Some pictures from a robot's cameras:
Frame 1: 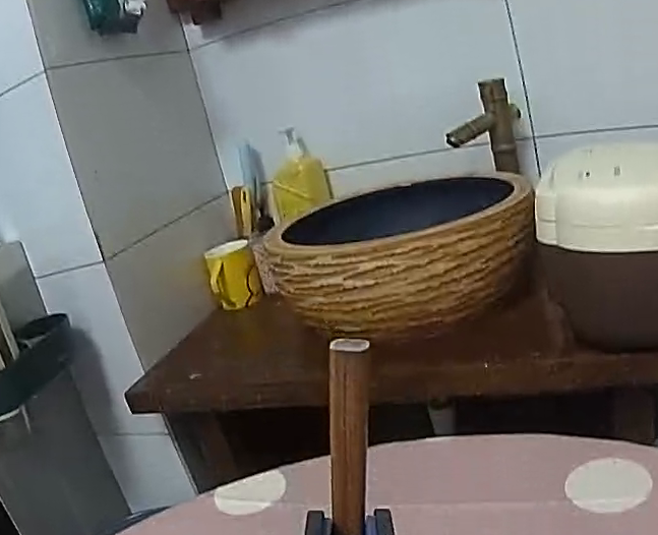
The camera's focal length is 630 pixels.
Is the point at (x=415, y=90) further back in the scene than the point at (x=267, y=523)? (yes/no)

Yes.

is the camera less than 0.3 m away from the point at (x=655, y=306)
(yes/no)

No.

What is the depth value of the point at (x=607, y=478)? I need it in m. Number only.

0.450

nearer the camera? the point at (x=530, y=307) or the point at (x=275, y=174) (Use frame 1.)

point at (x=530, y=307)

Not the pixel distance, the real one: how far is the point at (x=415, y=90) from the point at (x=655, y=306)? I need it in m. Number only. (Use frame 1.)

0.635

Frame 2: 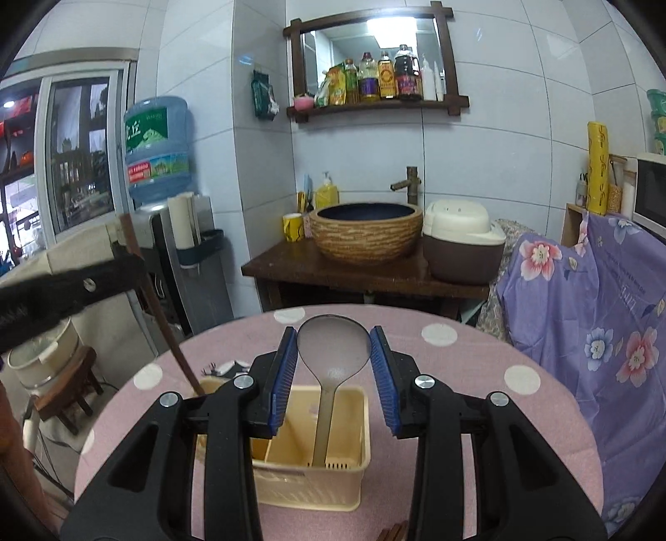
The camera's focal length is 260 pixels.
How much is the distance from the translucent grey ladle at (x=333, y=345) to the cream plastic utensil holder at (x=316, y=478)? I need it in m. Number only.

0.104

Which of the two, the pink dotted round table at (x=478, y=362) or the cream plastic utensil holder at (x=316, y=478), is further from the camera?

pink dotted round table

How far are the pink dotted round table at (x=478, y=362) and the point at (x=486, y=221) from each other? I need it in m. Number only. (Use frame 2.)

0.360

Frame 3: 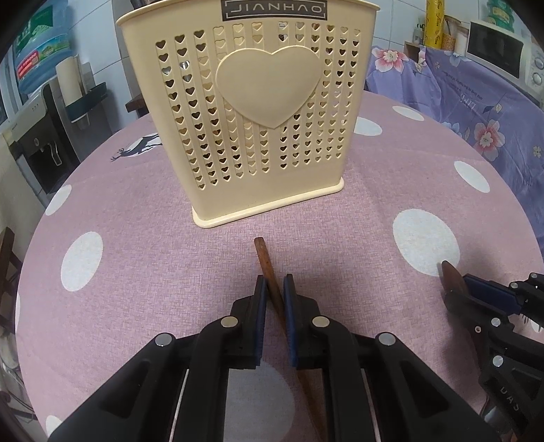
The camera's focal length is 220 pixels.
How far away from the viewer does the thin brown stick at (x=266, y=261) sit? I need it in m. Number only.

0.141

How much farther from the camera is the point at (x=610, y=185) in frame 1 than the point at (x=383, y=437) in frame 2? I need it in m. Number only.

0.308

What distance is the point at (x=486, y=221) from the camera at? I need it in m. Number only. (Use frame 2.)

0.555

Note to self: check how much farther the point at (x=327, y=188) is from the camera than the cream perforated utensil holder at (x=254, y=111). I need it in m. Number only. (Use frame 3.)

0.072

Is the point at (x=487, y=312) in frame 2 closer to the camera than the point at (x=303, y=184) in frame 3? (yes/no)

No.

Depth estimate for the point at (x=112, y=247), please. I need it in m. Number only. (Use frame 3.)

0.157

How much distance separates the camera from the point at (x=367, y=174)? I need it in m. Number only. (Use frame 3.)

0.199

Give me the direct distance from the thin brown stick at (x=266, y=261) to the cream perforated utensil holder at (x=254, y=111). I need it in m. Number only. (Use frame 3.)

0.094

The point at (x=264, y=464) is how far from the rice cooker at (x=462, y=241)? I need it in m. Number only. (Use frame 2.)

0.595

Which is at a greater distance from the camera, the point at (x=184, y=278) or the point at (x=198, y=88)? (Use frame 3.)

point at (x=184, y=278)

